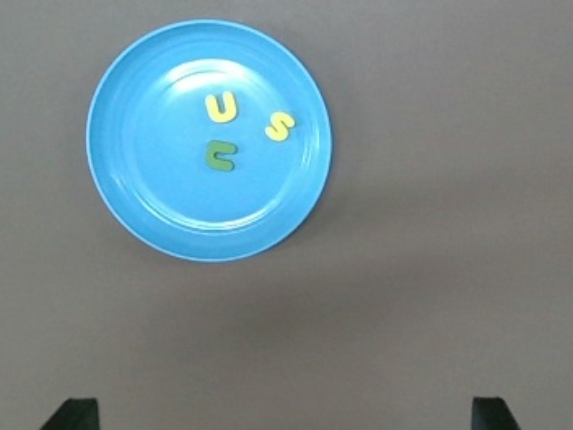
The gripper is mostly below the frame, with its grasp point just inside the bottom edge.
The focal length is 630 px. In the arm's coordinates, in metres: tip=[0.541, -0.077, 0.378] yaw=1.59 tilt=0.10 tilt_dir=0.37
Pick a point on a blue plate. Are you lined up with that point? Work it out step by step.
Blue plate: pixel (209, 121)
Going straight down, the gripper lands at: (299, 167)
Error right in the image ≈ -0.074 m
Error up in the image ≈ 0.040 m
Image right, in the arm's axes = (cos(yaw), sin(yaw)) = (cos(1.59), sin(1.59)) = (-0.019, 1.000)
Image up, in the arm's axes = (-sin(yaw), cos(yaw)) = (-1.000, -0.019)
Move = error right × image right + error up × image up = -0.074 × (-0.019, 1.000) + 0.040 × (-1.000, -0.019) = (-0.039, -0.075) m
Goal = tip + move = (0.541, -0.077) + (-0.039, -0.075) = (0.502, -0.152) m
Length of the move = √((-0.039)² + (-0.075)²) = 0.085 m
Lined up (within 0.02 m)? 0.085 ≥ 0.02, so no
